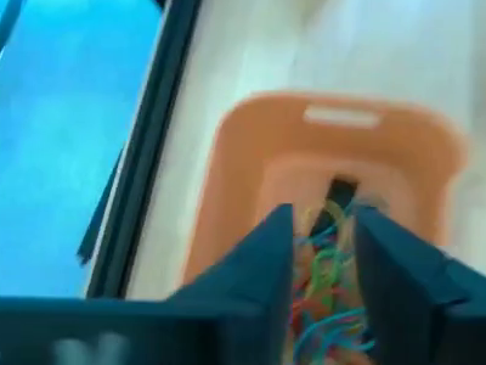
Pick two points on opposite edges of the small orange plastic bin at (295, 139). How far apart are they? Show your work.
Physical size ≈ 14.8 cm
Opposite edges: (202, 192), (464, 153)
Size in the image = √((464 - 202)² + (192 - 153)²) = 265 px
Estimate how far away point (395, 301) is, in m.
0.08
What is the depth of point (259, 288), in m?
0.06
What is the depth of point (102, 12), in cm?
144.2
